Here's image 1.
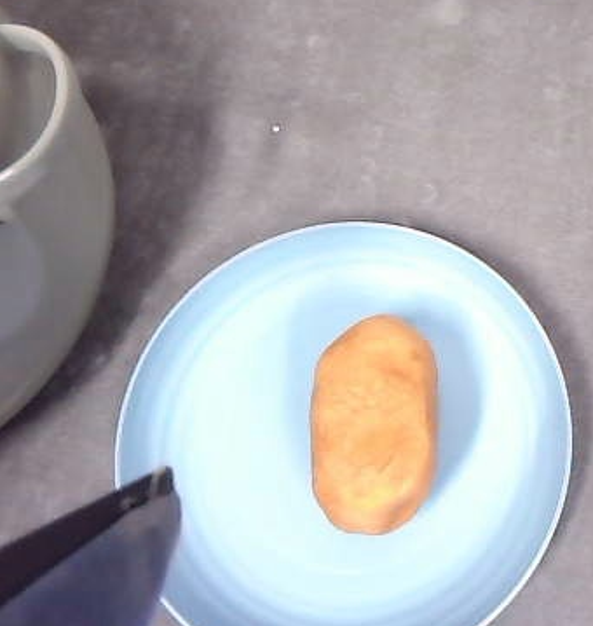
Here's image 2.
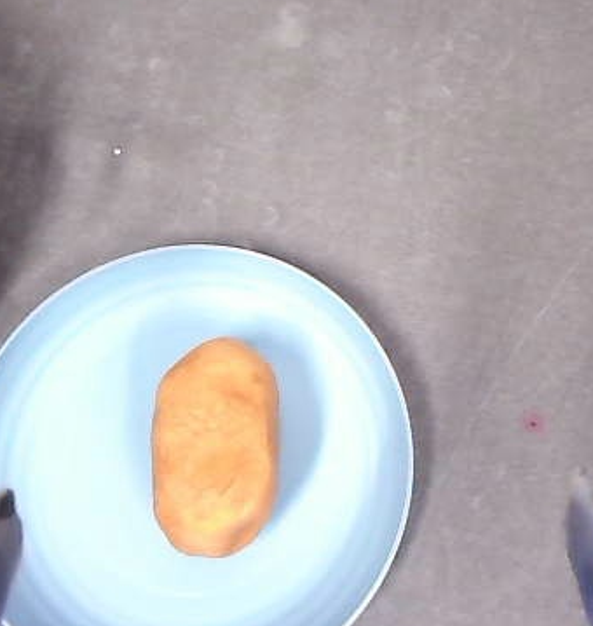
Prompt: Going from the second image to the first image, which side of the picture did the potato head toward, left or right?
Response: right

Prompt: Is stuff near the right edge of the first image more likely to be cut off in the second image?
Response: no

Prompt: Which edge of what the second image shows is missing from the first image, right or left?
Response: right

